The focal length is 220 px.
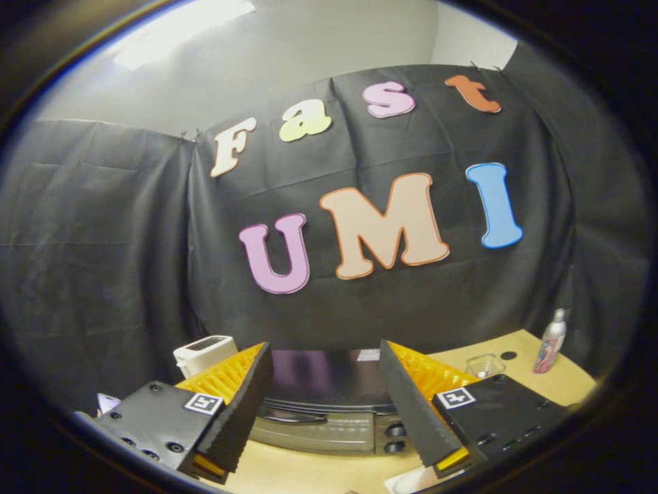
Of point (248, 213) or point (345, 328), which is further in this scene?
point (248, 213)

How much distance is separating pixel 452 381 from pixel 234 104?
148.5 centimetres

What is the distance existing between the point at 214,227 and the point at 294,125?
0.618 m

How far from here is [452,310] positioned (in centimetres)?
61.5

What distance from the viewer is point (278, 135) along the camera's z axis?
0.841 meters

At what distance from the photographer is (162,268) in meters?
0.782

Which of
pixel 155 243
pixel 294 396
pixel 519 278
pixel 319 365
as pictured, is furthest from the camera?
pixel 155 243

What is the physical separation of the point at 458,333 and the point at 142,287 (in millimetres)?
1211

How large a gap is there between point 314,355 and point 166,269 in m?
0.795

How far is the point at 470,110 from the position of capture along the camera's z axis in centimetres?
58.5

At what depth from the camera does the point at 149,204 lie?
77.3 cm

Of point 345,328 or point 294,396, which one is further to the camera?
point 345,328

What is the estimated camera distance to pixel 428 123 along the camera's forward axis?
64.8cm

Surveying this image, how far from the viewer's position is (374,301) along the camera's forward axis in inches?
27.04

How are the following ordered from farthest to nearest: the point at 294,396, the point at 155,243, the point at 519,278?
1. the point at 155,243
2. the point at 519,278
3. the point at 294,396

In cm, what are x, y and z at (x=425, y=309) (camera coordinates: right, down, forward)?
(30.5, 22.5, 63.9)

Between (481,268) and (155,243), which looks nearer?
(481,268)

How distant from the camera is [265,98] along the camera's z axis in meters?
0.894

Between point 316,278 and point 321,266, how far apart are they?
0.052 meters

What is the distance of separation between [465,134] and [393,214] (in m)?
0.465

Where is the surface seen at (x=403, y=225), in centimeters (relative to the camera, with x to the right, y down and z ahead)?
(22.8, -7.8, 66.3)

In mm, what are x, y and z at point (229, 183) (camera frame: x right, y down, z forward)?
(-440, -328, 898)

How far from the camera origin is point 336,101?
766 millimetres
